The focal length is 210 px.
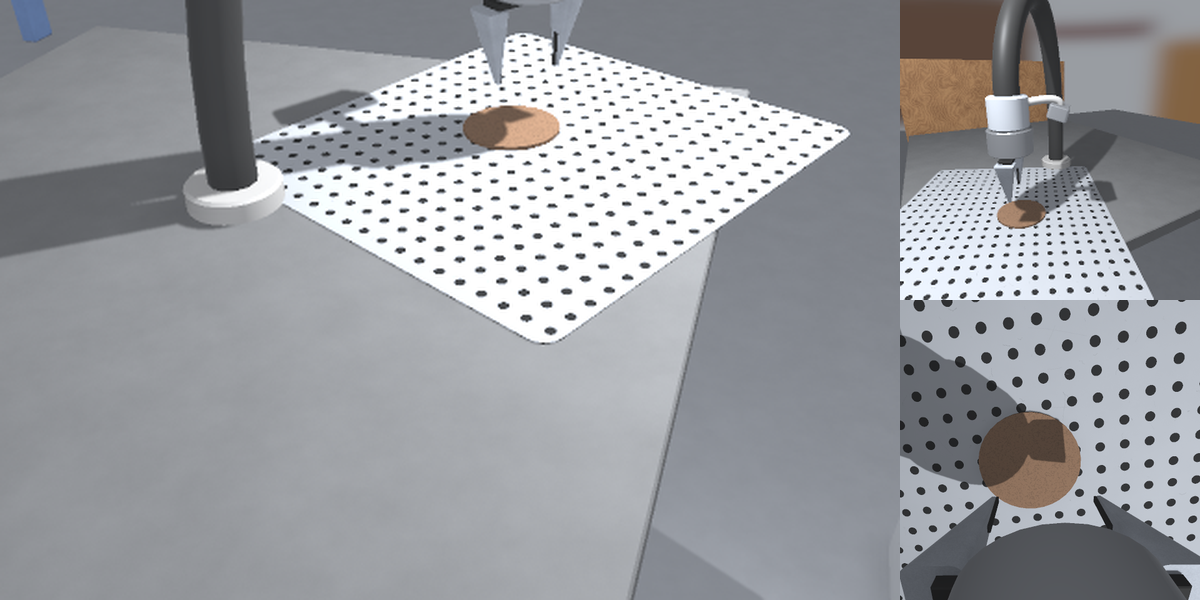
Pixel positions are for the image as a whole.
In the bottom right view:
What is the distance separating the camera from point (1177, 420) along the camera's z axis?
0.209 m

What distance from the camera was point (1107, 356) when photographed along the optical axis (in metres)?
0.188

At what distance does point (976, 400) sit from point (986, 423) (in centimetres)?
2.3

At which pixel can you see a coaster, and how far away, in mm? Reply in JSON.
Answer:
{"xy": [1029, 460], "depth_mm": 206}

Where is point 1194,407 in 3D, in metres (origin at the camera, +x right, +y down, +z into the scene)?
(0.130, -0.039, 0.206)

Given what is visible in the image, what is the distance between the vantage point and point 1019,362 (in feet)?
0.601

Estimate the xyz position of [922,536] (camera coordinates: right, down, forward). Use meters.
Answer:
(-0.143, 0.098, 0.227)

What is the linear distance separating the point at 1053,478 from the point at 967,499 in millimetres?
93

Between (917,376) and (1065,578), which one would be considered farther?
(917,376)

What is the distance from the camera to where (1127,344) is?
7.33 inches

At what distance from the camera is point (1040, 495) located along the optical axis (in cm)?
21.7

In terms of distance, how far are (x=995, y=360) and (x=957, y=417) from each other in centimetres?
6.3

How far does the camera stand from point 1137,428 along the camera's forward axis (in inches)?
8.19

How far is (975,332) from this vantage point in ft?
0.571

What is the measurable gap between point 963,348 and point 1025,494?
0.480 ft

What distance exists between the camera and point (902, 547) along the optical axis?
230 mm
